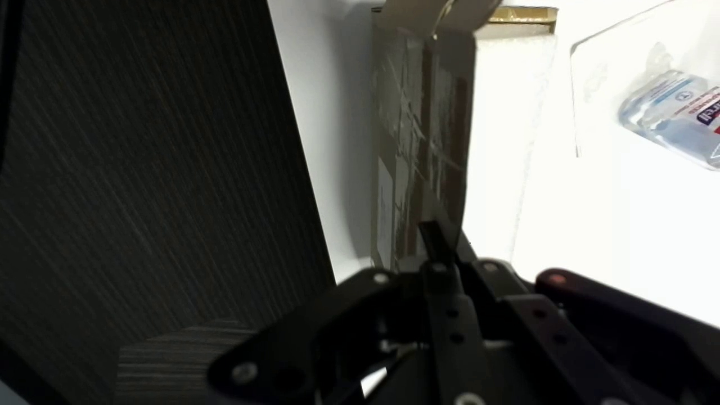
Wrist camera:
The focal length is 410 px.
* **dark floor position in the image:** (x=169, y=169)
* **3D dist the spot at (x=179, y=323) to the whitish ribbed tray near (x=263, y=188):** No whitish ribbed tray in view
* **direct distance the spot at (x=60, y=22)–the spot at (x=640, y=304):** 121.9 centimetres
